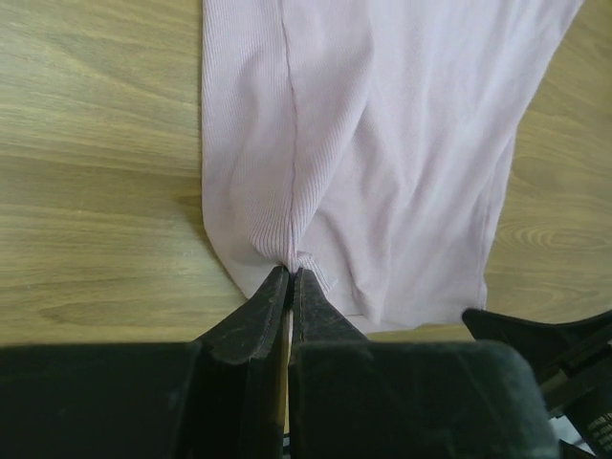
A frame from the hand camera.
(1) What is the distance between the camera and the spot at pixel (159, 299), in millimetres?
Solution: 226 millimetres.
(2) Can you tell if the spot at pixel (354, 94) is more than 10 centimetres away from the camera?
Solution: Yes.
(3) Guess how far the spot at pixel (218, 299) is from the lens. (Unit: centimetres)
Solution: 24.5 centimetres.
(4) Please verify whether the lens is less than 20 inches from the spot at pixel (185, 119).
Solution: Yes.
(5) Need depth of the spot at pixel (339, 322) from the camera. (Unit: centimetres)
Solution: 8.9 centimetres.
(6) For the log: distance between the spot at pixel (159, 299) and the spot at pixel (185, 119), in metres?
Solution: 0.108 metres.
